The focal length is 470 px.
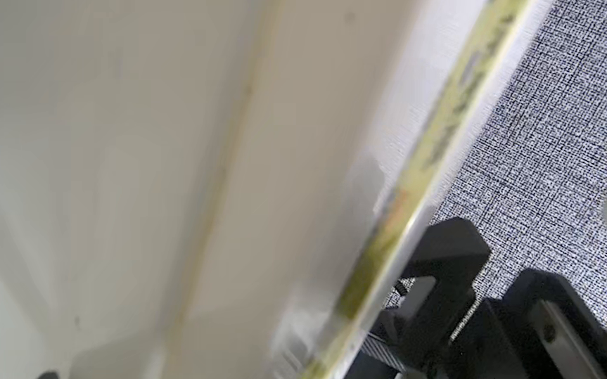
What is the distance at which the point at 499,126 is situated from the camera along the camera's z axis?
0.755 metres

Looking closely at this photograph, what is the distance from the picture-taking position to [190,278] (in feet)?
0.249

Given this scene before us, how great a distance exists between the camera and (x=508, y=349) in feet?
0.594

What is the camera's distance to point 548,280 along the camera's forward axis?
18.0cm

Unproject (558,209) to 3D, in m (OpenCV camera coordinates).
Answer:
(0.349, 0.019, 0.753)

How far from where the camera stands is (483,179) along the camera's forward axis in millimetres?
779

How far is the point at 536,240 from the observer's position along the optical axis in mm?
772

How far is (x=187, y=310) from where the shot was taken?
7.9 cm

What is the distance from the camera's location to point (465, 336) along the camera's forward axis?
19.5 cm

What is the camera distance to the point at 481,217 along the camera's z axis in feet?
2.599
